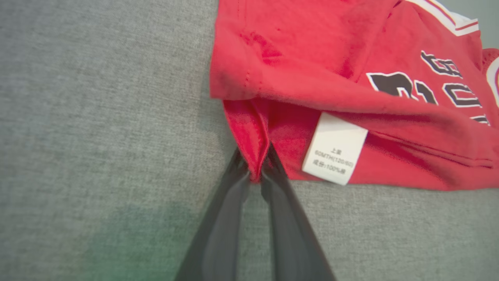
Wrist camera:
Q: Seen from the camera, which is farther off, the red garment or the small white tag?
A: the red garment
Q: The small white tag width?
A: about 0.026 m
